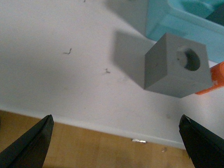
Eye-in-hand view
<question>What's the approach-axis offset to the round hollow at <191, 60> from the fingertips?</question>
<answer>About 198 mm.</answer>
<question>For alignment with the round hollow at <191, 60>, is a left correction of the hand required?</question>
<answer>No.</answer>
